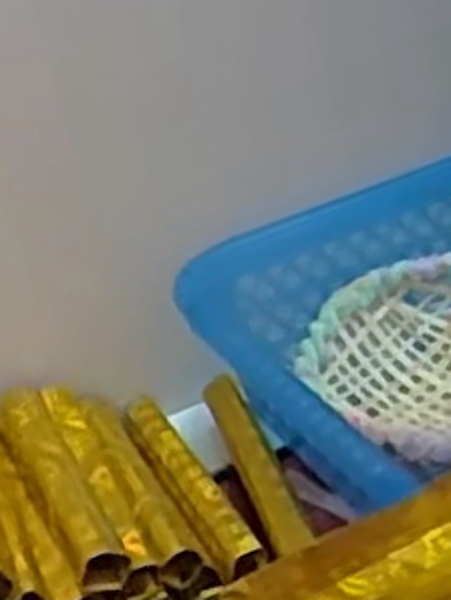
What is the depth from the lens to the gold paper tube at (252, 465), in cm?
55.4
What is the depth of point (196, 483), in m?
0.553
